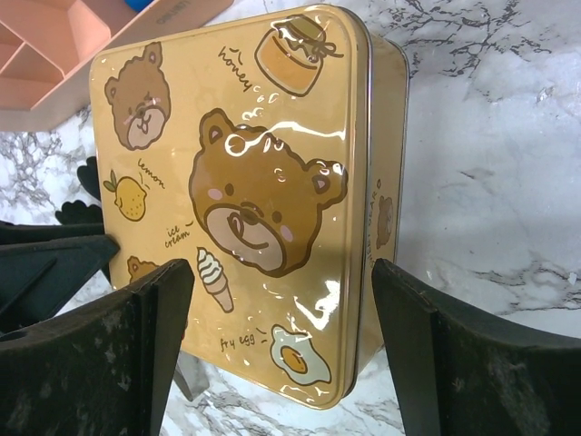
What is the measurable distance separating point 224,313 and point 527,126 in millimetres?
173

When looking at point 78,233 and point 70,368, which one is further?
point 78,233

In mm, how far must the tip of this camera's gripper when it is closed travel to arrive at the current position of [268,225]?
26

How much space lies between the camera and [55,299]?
23.0 cm

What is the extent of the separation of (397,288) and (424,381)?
3.0 cm

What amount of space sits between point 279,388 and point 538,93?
7.16 inches

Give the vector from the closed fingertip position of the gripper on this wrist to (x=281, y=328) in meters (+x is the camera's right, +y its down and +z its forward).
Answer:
(0.000, 0.033, 0.025)

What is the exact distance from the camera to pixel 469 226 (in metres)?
0.174

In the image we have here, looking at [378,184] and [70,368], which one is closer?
[70,368]

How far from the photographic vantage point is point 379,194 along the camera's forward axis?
15.7 cm

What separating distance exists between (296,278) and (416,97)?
0.352 ft

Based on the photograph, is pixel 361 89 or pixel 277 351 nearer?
pixel 361 89

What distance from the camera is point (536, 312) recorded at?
0.164 metres

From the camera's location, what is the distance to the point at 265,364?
18.5cm

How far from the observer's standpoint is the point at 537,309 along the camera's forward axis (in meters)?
0.163

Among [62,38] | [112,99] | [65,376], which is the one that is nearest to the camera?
[65,376]

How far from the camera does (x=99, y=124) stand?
0.224 meters

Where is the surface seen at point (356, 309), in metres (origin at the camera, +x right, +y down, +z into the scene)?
(0.027, 0.038, 0.154)

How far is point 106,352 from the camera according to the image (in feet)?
0.273

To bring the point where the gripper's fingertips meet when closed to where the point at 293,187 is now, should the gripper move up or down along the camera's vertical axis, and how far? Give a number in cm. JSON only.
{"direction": "up", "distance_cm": 3.4}

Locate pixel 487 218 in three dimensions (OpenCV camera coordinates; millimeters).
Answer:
(93, -1, 168)

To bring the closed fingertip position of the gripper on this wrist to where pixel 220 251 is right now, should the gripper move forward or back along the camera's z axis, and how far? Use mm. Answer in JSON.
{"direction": "forward", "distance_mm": 40}

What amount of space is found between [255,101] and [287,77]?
0.061ft

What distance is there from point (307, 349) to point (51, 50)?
1.008ft

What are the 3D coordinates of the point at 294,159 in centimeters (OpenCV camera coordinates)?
(0.1, -2.6, 15.1)

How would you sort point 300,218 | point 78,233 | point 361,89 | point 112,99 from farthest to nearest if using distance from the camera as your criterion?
point 78,233, point 112,99, point 300,218, point 361,89

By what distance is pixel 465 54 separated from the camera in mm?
161
